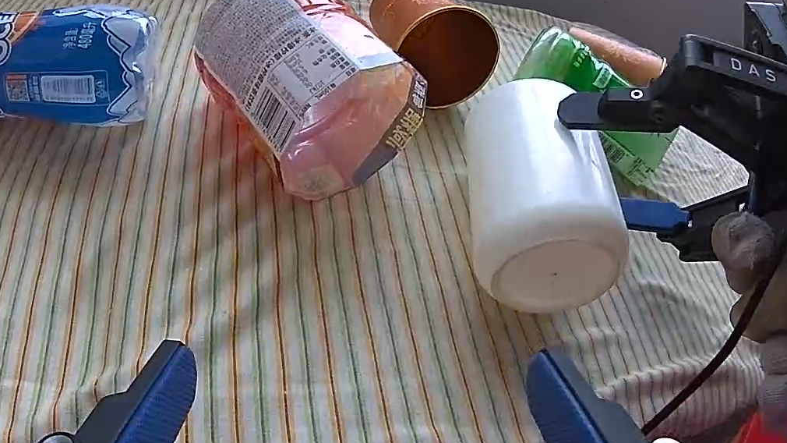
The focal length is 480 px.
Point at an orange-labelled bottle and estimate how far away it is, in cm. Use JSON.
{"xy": [308, 80], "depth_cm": 18.1}
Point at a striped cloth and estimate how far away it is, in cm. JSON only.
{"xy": [44, 275], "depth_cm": 17.6}
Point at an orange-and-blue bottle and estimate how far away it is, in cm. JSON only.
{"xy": [44, 69], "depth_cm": 18.8}
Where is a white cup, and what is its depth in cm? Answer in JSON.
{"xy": [542, 189], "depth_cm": 17.9}
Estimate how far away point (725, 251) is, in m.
0.163
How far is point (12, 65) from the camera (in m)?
0.183
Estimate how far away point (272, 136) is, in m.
0.193
